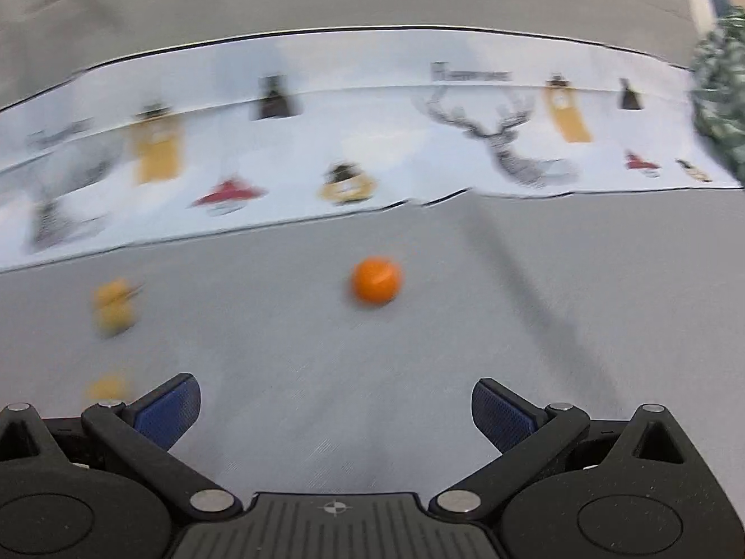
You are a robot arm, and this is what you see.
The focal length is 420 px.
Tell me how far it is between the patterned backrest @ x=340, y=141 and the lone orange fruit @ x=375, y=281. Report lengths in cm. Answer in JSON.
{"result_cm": 27.3}
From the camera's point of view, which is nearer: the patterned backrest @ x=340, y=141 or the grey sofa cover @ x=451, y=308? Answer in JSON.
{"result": "grey sofa cover"}
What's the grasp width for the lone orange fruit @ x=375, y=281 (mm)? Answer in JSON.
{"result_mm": 41}
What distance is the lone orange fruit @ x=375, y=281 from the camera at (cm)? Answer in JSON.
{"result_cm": 32.9}
